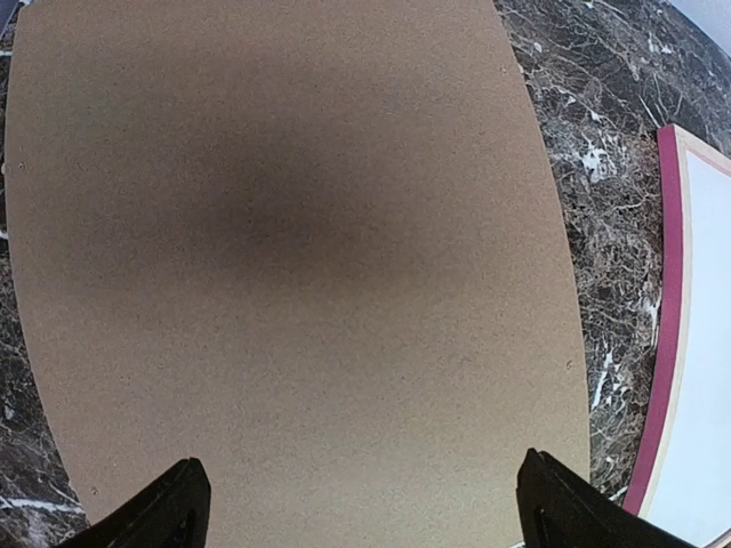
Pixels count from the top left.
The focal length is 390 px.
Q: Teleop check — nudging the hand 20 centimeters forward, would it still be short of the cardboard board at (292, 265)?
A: no
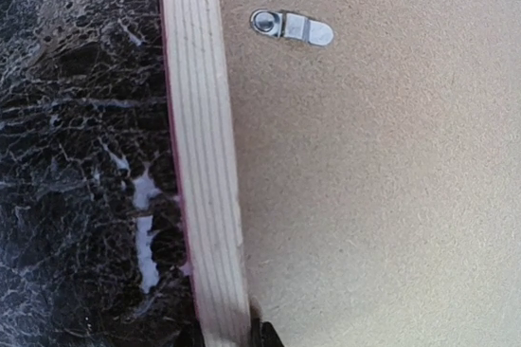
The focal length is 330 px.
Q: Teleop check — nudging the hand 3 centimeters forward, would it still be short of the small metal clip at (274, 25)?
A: yes
